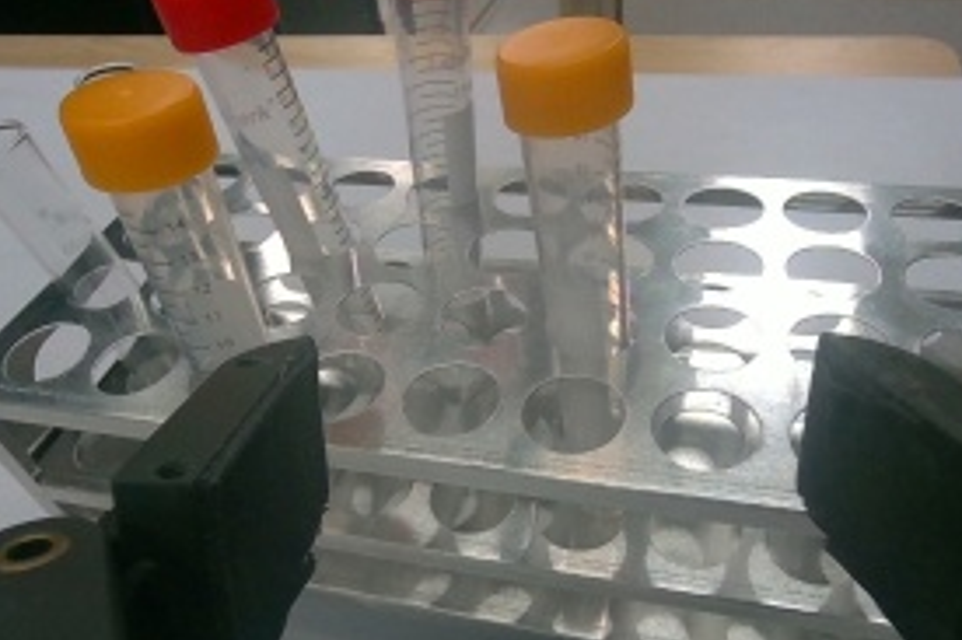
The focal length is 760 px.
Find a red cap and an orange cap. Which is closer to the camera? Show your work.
Red cap: at (225, 19), depth ≈ 14.0 cm
Orange cap: at (564, 71), depth ≈ 10.9 cm
Compare the depths: 10.9 < 14.0
Closer: orange cap
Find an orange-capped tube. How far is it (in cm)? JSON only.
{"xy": [131, 113], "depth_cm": 11.0}
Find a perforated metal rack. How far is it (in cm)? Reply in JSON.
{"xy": [638, 543], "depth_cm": 14.3}
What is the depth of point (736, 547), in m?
0.145
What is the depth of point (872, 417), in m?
0.086
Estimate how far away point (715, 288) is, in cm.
15.8
